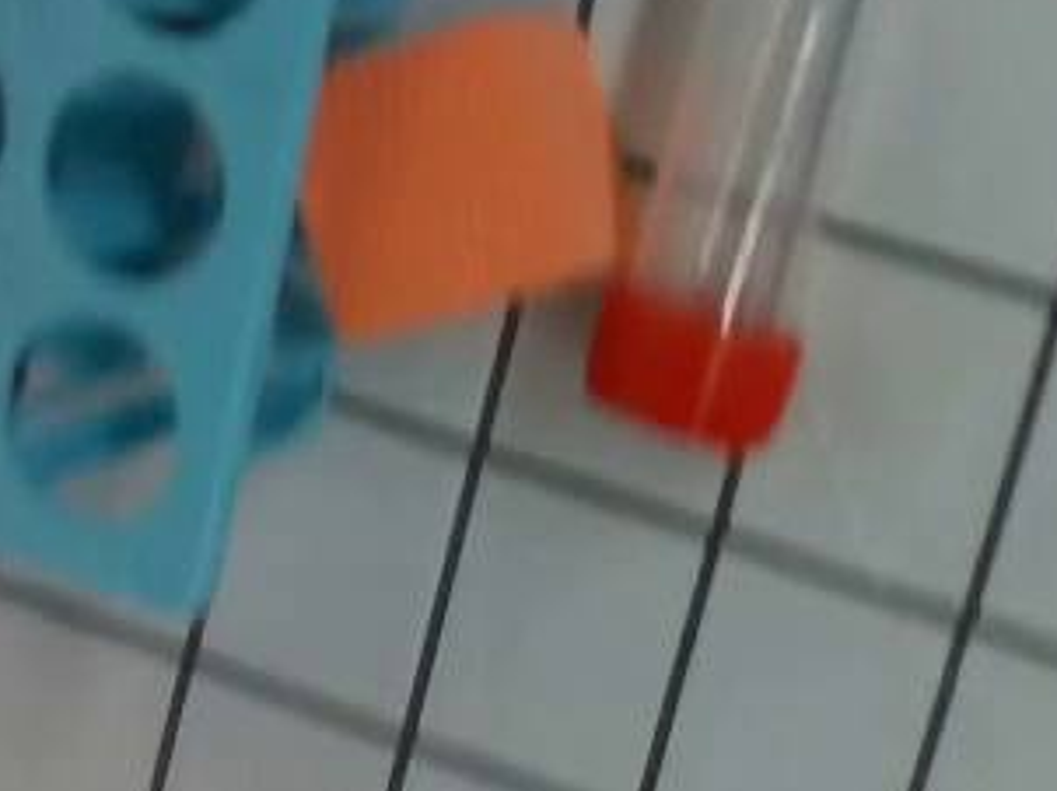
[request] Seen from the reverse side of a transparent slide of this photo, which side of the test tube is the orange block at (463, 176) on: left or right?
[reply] Right
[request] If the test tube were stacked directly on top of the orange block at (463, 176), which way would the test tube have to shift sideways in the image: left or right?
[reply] Left
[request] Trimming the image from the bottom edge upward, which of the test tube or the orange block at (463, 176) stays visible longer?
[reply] The orange block
